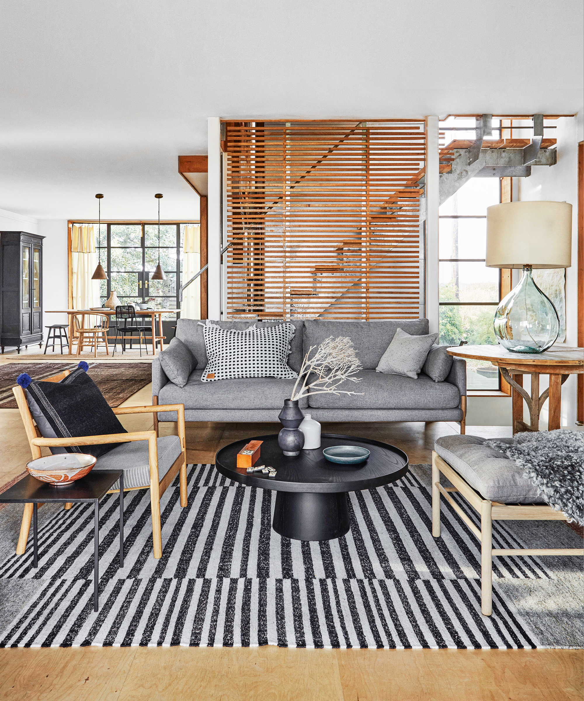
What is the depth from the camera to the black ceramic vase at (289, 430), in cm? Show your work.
Edges: (290, 398), (290, 456)
Actual size across the view ≈ 25.3 cm
Apparent size = 456 − 398 = 58 px
Focal length ≈ 530 px
Distance from the camera = focal length × actual size / apparent size = 530 × 25.3 / 58 = 231.2 cm
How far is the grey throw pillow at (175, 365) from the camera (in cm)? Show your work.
Edges: (160, 351), (188, 377)
Actual size across the view ≈ 27.3 cm
Apparent size = √((188 − 160)² + (377 − 351)²) = 38 px
Distance from the camera = focal length × actual size / apparent size = 530 × 27.3 / 38 = 380.8 cm
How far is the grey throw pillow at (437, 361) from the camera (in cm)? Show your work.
Edges: (446, 345), (432, 380)
Actual size across the view ≈ 27.6 cm
Apparent size = √((446 − 432)² + (380 − 345)²) = 38 px
Distance from the camera = focal length × actual size / apparent size = 530 × 27.6 / 38 = 384.9 cm
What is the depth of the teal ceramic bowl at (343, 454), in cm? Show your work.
Edges: (322, 453), (370, 453)
Actual size across the view ≈ 20.7 cm
Apparent size = 370 − 322 = 48 px
Distance from the camera = focal length × actual size / apparent size = 530 × 20.7 / 48 = 228.6 cm
